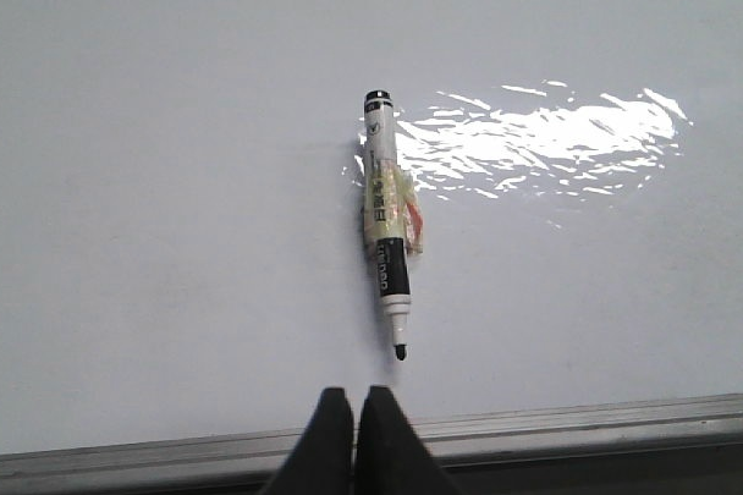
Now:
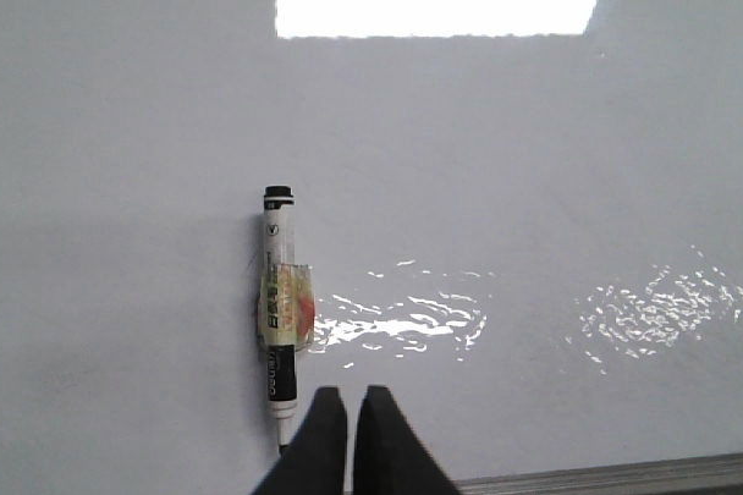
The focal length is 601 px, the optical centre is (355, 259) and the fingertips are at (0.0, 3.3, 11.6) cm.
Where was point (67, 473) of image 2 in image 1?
[181, 388]
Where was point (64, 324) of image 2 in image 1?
[178, 243]
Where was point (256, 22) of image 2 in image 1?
out of view
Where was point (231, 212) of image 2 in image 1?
[333, 137]
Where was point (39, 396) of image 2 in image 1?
[155, 311]
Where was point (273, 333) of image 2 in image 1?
[381, 226]
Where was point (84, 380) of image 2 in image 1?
[198, 295]
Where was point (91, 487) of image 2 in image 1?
[203, 402]
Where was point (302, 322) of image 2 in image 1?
[410, 223]
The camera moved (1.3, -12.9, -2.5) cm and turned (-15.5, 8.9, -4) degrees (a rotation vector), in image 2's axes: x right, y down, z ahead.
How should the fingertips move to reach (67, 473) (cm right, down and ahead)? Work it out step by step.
Match in image 1: (181, 388)
Lens distortion: small
Corrected for the turn = (181, 388) rotated by (15.5, -8.9, 4) degrees = (75, 210)
Parallax in y = 210 − 473 = -263 px
Pixels from centre = 210 − 259 = -49 px
Depth = (focal length × move down − pixels from centre × move ahead) ÷ parallax = (601 × (-12.9) − (-49) × (-2.5)) ÷ (-263) = (-7752.9 − 122.5) ÷ (-263) = -7875.4 ÷ (-263) = 29.9 cm
Right of the camera ≈ -14.1 cm
Down from the camera ≈ 10.5 cm
From the fingertips = (right, down, depth) − fingertips = (-14.1, 10.5, 29.9) − (0.0, 3.3, 11.6) = (-14.1, 7.2, 18.3) cm
If I closed now, would that point be between the fingertips? no
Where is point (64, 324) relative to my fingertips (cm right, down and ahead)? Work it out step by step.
Match in image 1: (178, 243)
Lens distortion: small
Corrected for the turn = (178, 243) rotated by (15.5, -8.9, 4) degrees = (66, 51)
Parallax in y = 51 − 324 = -273 px
Pixels from centre = 51 − 259 = -208 px
Depth = (focal length × move down − pixels from centre × move ahead) ÷ parallax = (601 × (-12.9) − (-208) × (-2.5)) ÷ (-273) = (-7752.9 − 520) ÷ (-273) = -8272.9 ÷ (-273) = 30.3 cm
Right of the camera ≈ -14.5 cm
Down from the camera ≈ 3.3 cm
From the fingertips = (right, down, depth) − fingertips = (-14.5, 3.3, 30.3) − (0.0, 3.3, 11.6) = (-14.5, 0.0, 18.7) cm
If I closed now, would that point be between the fingertips? no
